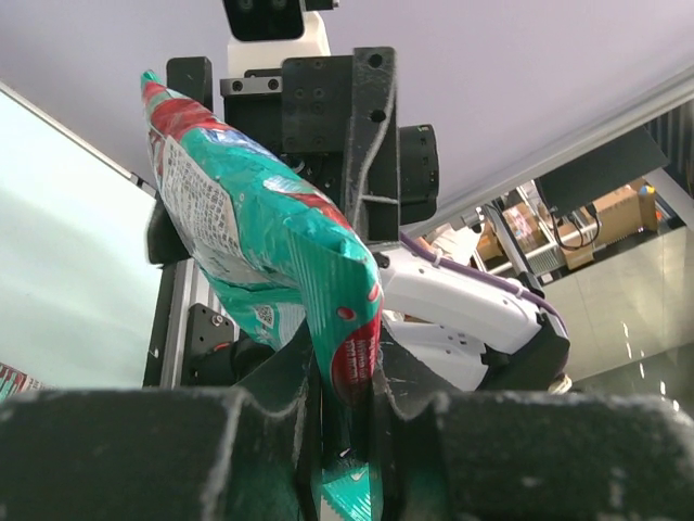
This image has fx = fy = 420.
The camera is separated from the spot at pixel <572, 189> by 0.822 metres.
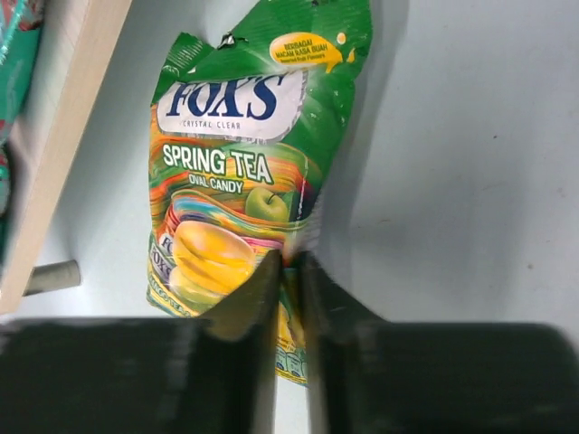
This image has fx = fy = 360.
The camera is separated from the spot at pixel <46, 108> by 0.175 metres.
